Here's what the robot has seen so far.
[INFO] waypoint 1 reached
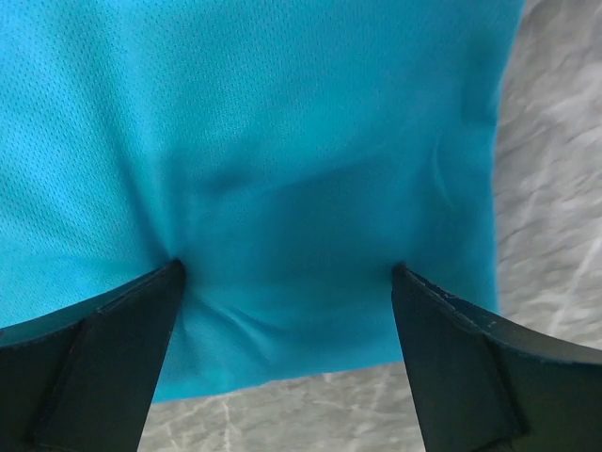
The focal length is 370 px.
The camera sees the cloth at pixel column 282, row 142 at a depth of 0.124 m.
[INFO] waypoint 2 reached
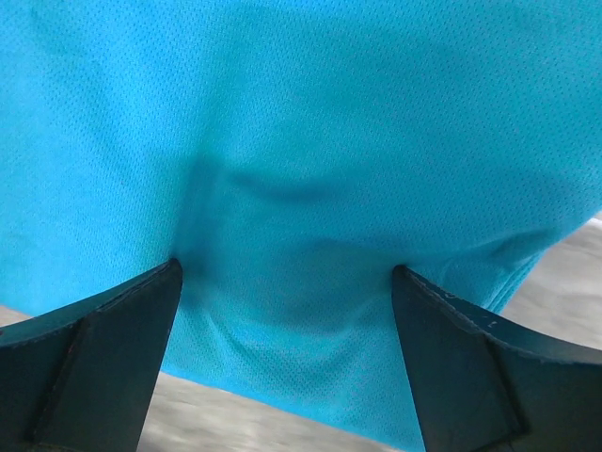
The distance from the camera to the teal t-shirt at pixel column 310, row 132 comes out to 0.124 m.
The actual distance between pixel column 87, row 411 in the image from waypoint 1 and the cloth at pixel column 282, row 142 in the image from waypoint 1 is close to 0.093 m.
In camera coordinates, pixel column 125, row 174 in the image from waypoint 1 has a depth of 0.124 m.
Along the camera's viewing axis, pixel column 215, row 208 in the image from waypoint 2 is 0.138 m out.
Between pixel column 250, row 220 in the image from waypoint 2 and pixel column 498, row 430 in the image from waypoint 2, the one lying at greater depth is pixel column 250, row 220 in the image from waypoint 2.
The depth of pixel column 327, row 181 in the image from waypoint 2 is 0.128 m.
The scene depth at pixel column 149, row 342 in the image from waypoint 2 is 0.120 m.
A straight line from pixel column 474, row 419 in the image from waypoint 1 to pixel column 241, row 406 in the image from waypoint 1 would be 0.141 m long.
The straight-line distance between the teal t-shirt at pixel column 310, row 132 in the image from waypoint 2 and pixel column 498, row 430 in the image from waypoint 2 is 0.095 m.
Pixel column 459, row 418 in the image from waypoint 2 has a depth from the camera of 0.085 m.
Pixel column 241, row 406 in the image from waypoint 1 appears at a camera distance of 0.190 m.
